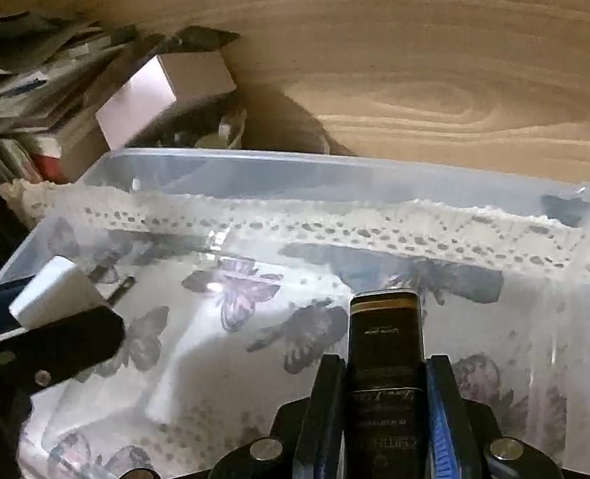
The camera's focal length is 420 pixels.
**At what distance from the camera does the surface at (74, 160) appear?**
26.7cm.

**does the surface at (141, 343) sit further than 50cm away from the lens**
No.

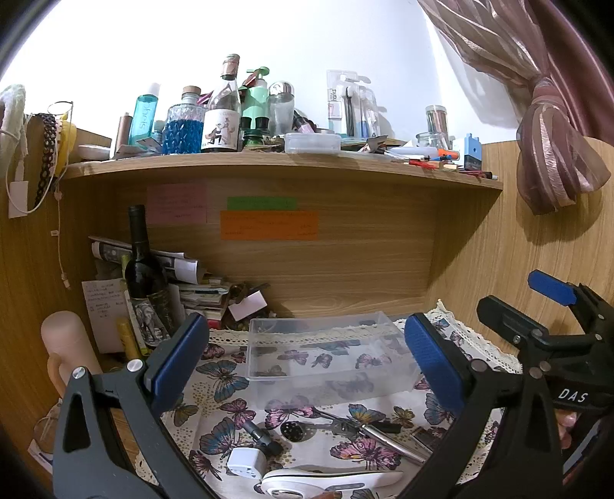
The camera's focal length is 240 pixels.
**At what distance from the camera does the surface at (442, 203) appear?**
51.8cm.

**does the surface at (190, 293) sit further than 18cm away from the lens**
Yes.

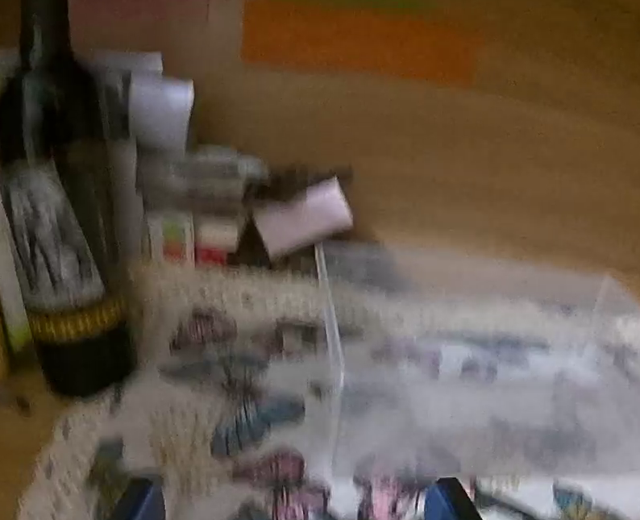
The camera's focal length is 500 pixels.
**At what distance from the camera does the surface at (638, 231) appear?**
48.9cm.

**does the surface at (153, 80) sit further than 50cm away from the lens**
No.

